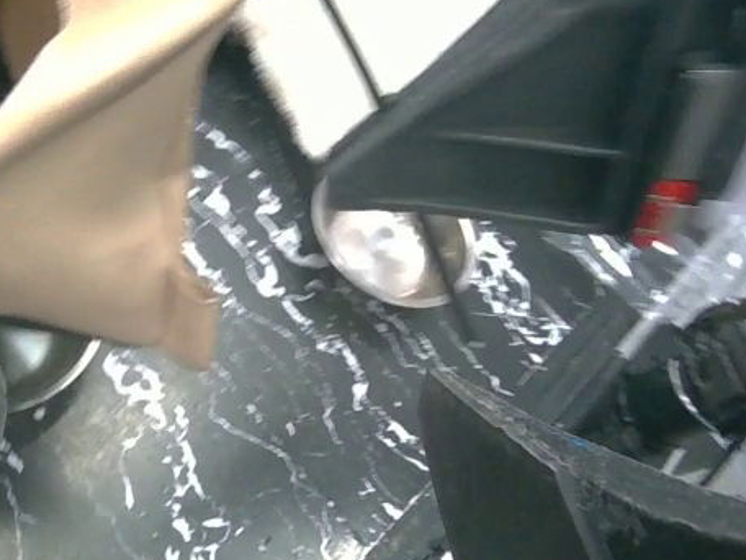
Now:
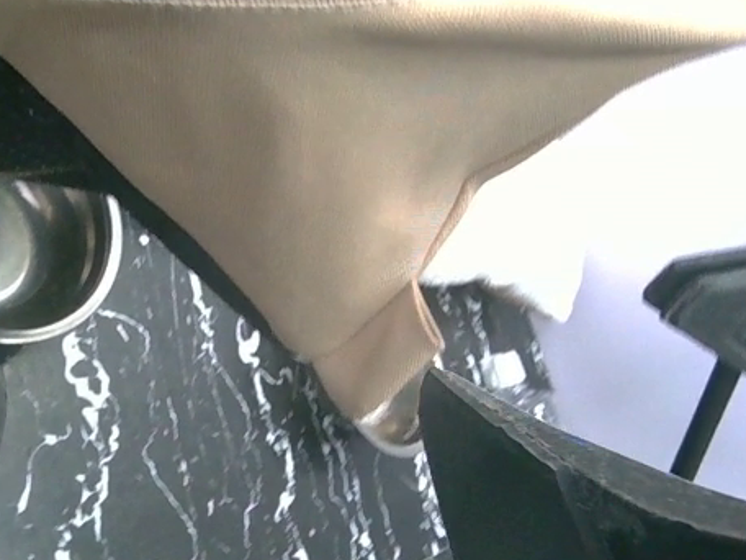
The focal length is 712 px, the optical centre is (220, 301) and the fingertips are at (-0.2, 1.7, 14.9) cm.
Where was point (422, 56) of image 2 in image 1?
[10, 171]
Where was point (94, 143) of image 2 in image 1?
out of view
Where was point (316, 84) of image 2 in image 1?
out of view
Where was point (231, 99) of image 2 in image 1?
out of view
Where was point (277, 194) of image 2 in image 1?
[12, 283]
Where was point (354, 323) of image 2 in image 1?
[154, 312]
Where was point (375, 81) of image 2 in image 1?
[0, 199]
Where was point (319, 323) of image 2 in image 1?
[130, 326]
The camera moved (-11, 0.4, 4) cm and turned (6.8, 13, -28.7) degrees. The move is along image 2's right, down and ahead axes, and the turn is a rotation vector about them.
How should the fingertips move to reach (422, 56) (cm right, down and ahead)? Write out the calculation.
In image 1: (10, 171)
Lens distortion: small
Without the rotation = (10, 171) rotated by (-6.8, -13, 28.7) degrees = (-90, 116)
Disparity in x = -90 - 422 = -512 px
Pixels from centre = -90 - 220 = -310 px
Depth = (focal length × move right - pixels from centre × move ahead) / disparity = (712 × (-11) - (-310) × 4) / (-512) = (-7832 - (-1240)) / (-512) = -6592 / (-512) = 12.9 cm
Right of the camera = (x - centre x) × depth / focal length = (422 - 220) × 12.9 / 712 = 3.7 cm
Down from the camera = (y - centre y) × depth / focal length = (56 - 301) × 12.9 / 712 = -4.4 cm
From the fingertips = (right, down, depth) - fingertips = (3.7, -4.4, 12.9) - (-0.2, 1.7, 14.9) = (3.9, -6.1, -2.0) cm
Between the fingers? no
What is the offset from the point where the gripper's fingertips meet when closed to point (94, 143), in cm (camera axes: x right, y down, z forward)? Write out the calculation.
In image 1: out of view, so can't triangulate
Depth ≈ 15.8 cm
Right of the camera = (x - centre x) × depth / focal length = (94 - 220) × 15.8 / 712 = -2.8 cm
Down from the camera = (y - centre y) × depth / focal length = (143 - 301) × 15.8 / 712 = -3.5 cm
From the fingertips = (right, down, depth) - fingertips = (-2.8, -3.5, 15.8) - (-0.2, 1.7, 14.9) = (-2.6, -5.2, 0.9) cm
Between the fingers? no
